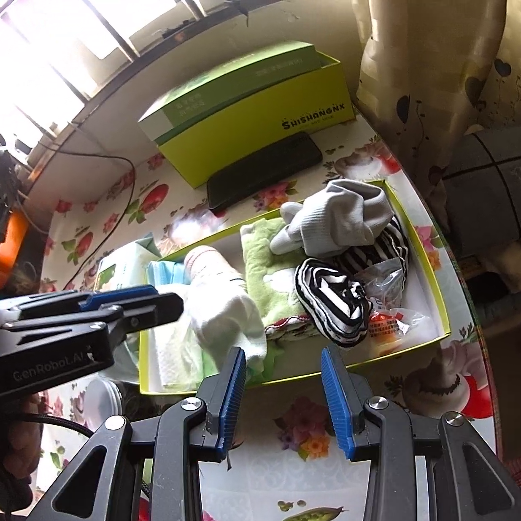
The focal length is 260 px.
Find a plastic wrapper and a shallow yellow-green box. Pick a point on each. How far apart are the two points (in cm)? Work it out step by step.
Plastic wrapper: pixel (386, 295), depth: about 18.3 cm
Shallow yellow-green box: pixel (444, 312), depth: about 15.7 cm
Difference in the image plane: about 3.8 cm
Depth difference = 18.3 - 15.7 = 2.6 cm
Distance = sqrt(difference in the image plane^2 + depth difference^2) = sqrt(3.8^2 + 2.6^2) = 4.6 cm
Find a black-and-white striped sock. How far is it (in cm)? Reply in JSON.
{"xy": [331, 303], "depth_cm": 16.5}
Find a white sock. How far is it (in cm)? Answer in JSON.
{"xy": [226, 321], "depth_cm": 17.2}
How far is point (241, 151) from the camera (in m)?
0.34
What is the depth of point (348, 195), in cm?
18.7
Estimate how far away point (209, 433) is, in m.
0.07
